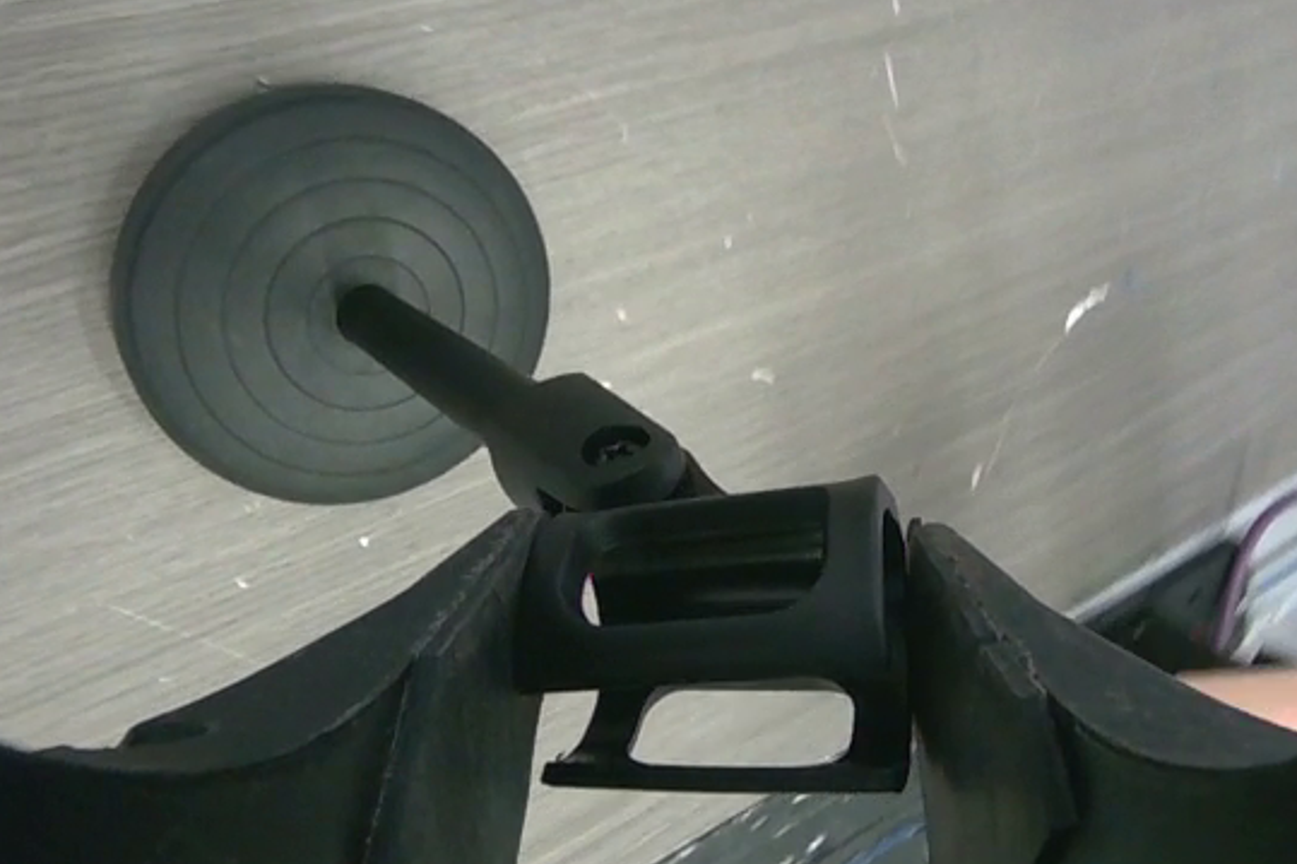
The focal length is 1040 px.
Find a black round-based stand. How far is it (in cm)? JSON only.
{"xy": [330, 188], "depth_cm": 26.3}
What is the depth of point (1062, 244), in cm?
43.7
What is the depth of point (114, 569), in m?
0.272
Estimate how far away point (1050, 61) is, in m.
0.406
